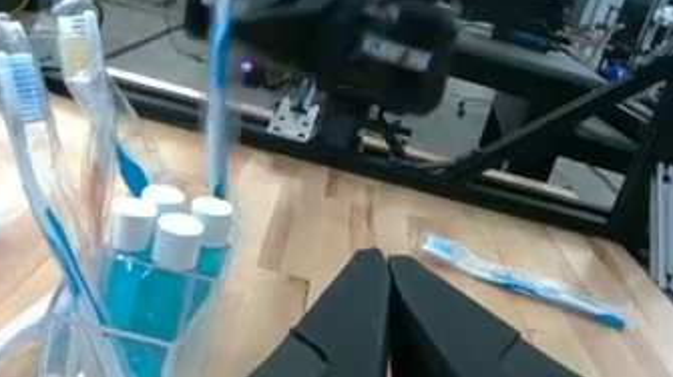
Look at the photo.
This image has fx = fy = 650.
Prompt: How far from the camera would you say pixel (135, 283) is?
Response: Estimated at 31 centimeters.

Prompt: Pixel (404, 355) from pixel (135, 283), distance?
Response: About 24 centimeters apart.

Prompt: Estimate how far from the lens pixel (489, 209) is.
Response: Close to 70 centimeters.

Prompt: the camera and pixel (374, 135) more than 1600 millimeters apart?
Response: no

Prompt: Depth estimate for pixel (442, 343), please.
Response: I'd estimate 7 centimeters.

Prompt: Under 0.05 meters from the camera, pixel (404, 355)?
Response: no

